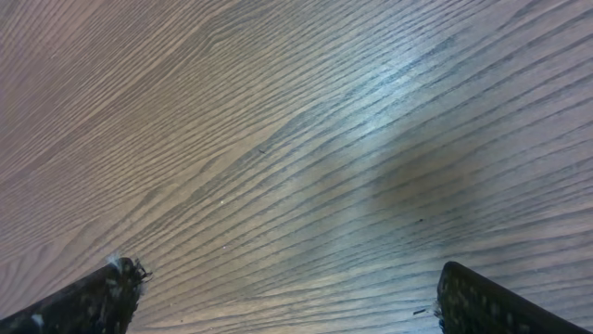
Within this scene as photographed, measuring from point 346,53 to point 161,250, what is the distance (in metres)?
0.238

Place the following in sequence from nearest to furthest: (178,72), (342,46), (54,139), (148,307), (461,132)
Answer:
(461,132) < (342,46) < (178,72) < (148,307) < (54,139)

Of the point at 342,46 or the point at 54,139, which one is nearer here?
the point at 342,46

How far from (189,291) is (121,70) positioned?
21.5cm

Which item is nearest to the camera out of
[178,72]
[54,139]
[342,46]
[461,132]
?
[461,132]

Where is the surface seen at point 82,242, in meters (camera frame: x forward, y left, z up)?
(0.322, 0.229, -0.083)

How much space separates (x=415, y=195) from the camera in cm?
20.0

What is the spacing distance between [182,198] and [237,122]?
87 mm

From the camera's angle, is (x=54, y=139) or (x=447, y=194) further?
(x=54, y=139)

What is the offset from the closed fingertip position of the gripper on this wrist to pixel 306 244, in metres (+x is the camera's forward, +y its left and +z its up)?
(0.136, -0.010, -0.026)

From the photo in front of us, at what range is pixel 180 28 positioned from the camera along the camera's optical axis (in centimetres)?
25.1

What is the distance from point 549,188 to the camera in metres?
0.174

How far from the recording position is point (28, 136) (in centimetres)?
33.7

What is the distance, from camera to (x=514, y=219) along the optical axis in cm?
18.1

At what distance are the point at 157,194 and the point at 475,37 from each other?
27.6 centimetres

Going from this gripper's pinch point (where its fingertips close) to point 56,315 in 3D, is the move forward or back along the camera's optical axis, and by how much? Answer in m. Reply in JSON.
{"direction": "back", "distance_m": 0.034}

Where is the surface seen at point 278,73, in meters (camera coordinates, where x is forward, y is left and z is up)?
(0.225, 0.011, 0.069)

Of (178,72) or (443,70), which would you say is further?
(178,72)

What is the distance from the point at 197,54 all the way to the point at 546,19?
0.235 metres

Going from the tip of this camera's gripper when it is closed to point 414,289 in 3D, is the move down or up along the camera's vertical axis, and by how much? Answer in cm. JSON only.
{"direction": "down", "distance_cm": 5.1}

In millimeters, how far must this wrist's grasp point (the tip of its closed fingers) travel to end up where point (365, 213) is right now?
128

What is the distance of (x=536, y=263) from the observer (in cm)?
18.0

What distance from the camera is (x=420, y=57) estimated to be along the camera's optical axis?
19.1 centimetres

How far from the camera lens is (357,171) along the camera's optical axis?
212mm

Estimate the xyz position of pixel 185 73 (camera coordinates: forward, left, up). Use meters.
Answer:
(0.254, 0.091, 0.078)

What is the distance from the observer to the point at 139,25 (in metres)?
0.266

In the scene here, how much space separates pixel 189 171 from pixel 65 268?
0.214 metres
